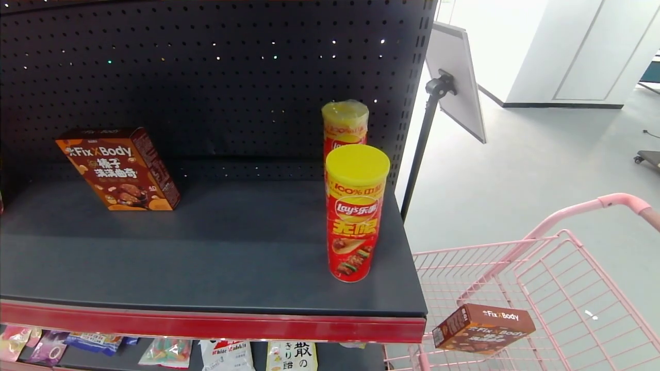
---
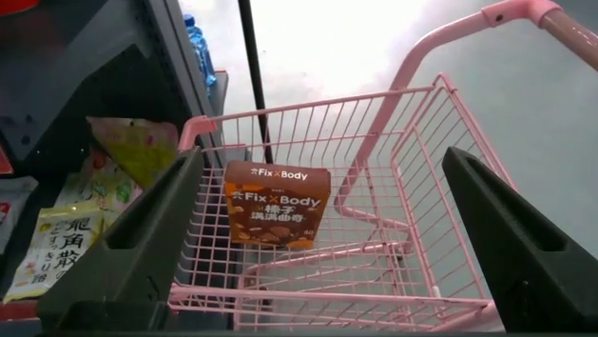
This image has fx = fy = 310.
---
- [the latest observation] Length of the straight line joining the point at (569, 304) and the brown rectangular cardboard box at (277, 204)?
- 364 mm
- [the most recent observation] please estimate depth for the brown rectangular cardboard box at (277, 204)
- 416 mm
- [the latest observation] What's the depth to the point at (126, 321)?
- 62 mm
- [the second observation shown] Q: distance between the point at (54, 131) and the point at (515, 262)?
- 769 mm
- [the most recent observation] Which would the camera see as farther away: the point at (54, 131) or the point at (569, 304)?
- the point at (54, 131)
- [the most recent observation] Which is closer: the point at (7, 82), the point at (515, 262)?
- the point at (515, 262)
